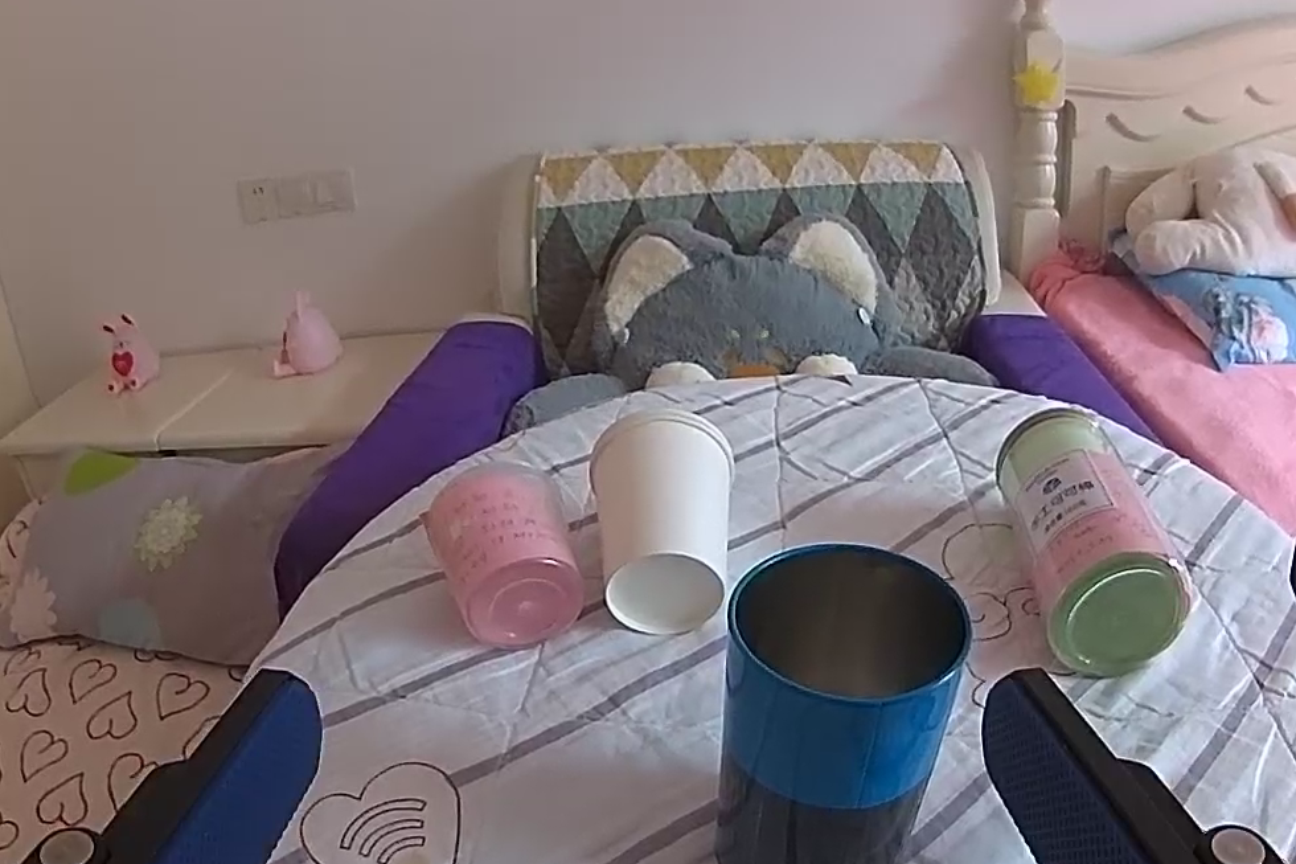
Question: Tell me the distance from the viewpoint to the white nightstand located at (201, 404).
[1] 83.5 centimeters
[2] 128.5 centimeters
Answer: [2] 128.5 centimeters

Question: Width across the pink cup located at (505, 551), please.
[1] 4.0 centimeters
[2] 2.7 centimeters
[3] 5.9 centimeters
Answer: [3] 5.9 centimeters

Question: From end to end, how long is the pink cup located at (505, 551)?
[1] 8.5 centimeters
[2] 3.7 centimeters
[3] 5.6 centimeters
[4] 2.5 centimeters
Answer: [1] 8.5 centimeters

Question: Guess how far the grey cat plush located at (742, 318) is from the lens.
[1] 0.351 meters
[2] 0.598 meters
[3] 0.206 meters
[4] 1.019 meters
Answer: [4] 1.019 meters

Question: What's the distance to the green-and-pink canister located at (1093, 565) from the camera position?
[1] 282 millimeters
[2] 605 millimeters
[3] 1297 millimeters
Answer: [1] 282 millimeters

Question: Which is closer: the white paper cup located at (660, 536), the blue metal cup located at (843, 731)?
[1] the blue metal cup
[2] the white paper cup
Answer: [1] the blue metal cup

